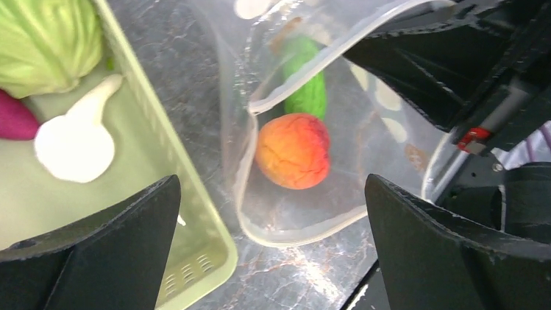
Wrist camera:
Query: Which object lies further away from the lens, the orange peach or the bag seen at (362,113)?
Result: The bag is more distant.
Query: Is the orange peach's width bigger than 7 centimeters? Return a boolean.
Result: False
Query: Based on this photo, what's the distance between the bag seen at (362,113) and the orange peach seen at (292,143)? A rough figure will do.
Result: I get 18 centimeters.
